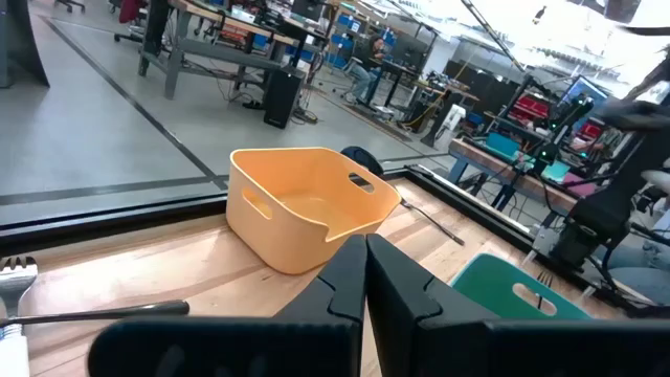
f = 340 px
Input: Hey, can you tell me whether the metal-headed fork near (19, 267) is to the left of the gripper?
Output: yes
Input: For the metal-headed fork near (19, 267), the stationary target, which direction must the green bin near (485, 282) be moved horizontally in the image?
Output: left
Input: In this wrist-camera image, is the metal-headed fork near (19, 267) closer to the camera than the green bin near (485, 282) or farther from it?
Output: closer
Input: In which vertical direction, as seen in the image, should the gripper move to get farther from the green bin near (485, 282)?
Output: up
